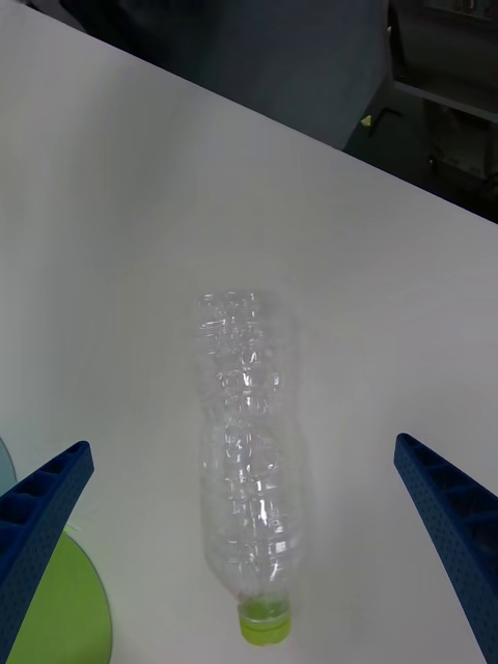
**Give me the depth of the spot at (30,48). Answer in centimetres. Number only.**
40.3

**What depth would a depth sensor at the camera report for the bottle at pixel (250,457) in centimetres? Number only.**
28.3

**Which is closer: the spot at (350,173), the spot at (33,77)?**
spot at (350,173)

**How far is the spot at (188,542) from me, looking through this camera in centimetres? Number only.**
31.1

**Give me the range from the camera to the spot at (370,509). Answer in centimetres. Number only.**
24.1

**how far between the spot at (188,542) and the bottle at pixel (250,457)
Answer in centimetres. Number only.**
9.2

**How far is the spot at (283,599) from me, looking through this camera in centimetres? Number only.**
24.1

